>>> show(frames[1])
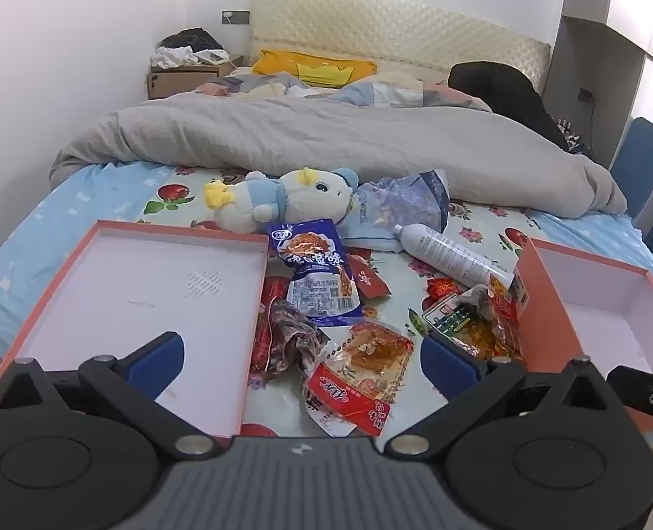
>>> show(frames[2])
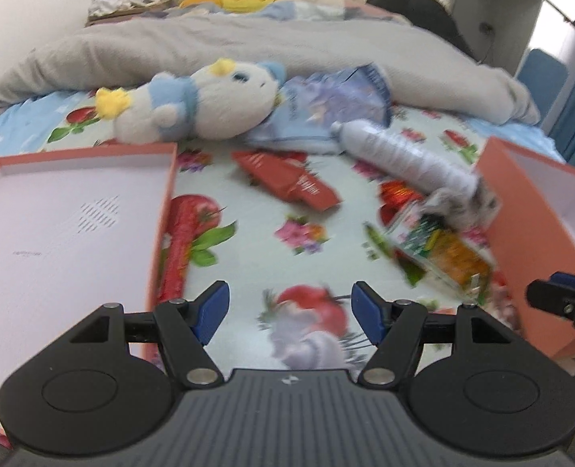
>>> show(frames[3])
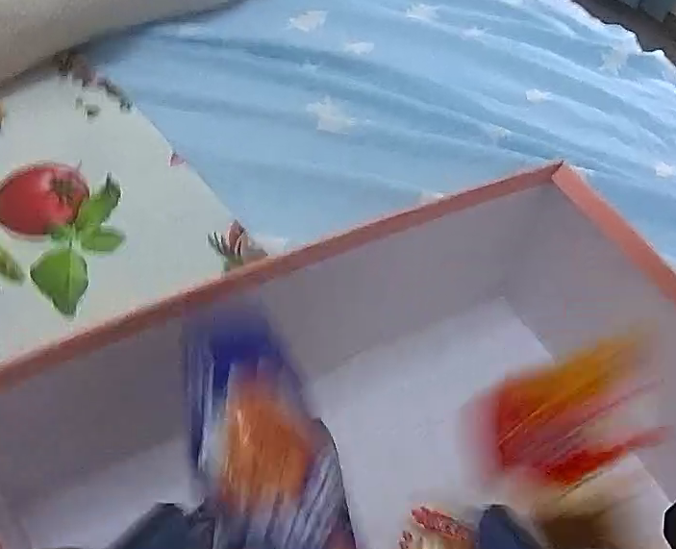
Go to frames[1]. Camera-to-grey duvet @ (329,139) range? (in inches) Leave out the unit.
32.8

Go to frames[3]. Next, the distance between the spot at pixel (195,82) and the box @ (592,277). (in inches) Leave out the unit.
13.3

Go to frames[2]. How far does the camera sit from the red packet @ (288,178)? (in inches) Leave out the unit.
14.0

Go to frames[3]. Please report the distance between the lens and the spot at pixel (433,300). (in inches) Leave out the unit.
16.4

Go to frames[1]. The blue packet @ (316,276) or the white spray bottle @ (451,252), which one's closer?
blue packet

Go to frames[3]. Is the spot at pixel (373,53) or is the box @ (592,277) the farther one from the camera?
spot at pixel (373,53)

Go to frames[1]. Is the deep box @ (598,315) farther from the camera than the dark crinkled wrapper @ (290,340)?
yes

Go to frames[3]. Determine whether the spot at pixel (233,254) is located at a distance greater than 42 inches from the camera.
no

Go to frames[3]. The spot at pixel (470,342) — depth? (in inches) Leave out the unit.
17.3

